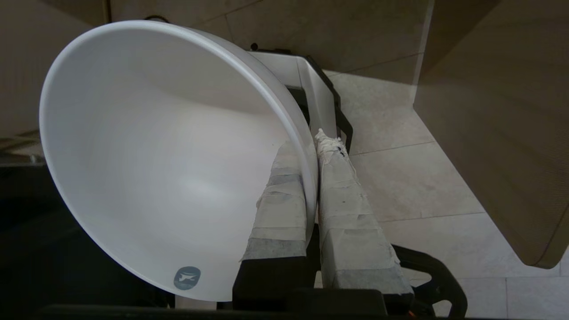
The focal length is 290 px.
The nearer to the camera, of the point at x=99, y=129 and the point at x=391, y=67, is the point at x=99, y=129.
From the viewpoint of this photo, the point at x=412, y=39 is 100.4 cm away.
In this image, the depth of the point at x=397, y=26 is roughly 100.2 cm.
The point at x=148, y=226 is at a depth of 16.7 cm.
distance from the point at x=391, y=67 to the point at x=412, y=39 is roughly 11.1 cm
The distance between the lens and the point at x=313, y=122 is 94.0 cm.
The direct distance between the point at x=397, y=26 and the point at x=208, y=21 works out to 72.8 cm.
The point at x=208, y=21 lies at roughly 115.7 cm from the camera.
